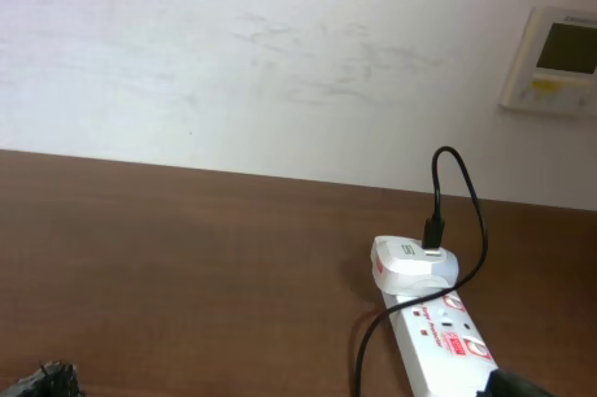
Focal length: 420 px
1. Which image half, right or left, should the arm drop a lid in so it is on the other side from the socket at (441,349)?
left
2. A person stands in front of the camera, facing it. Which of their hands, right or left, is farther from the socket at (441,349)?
right
